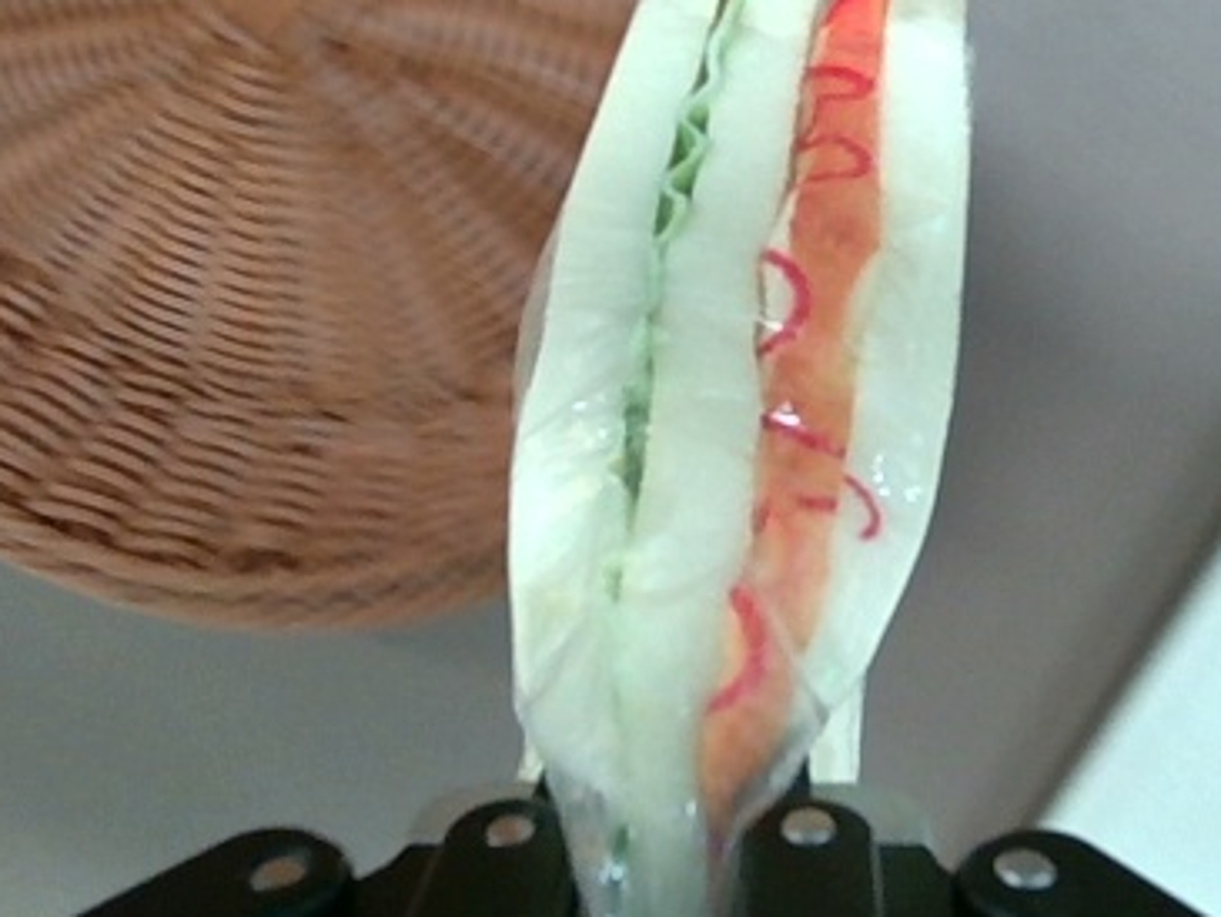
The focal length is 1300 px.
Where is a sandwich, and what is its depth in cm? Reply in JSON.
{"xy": [737, 496], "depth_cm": 13.0}
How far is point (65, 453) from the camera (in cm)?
31.7
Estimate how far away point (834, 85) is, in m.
0.153
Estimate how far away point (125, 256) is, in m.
0.325
